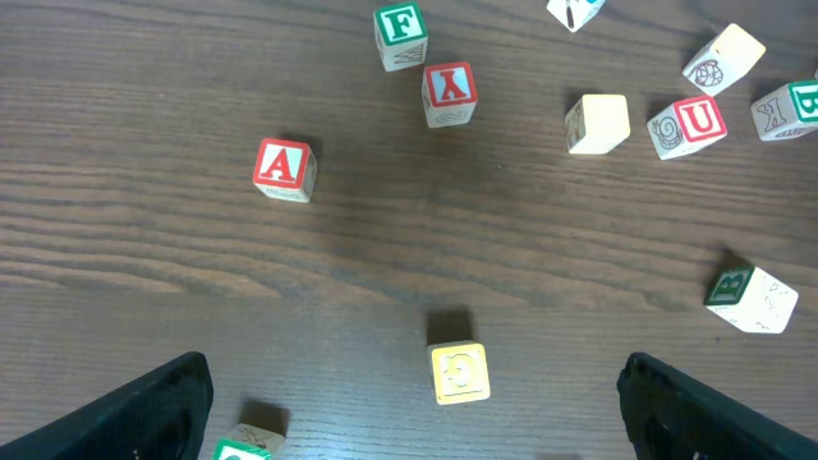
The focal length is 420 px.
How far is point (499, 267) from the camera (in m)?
0.28
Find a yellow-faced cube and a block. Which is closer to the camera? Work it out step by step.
Yellow-faced cube: pixel (458, 357), depth ≈ 23.3 cm
Block: pixel (729, 56), depth ≈ 28.1 cm
Depths: 23.3 < 28.1
Closer to the camera: yellow-faced cube
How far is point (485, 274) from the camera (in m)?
0.27
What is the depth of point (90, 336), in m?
0.25
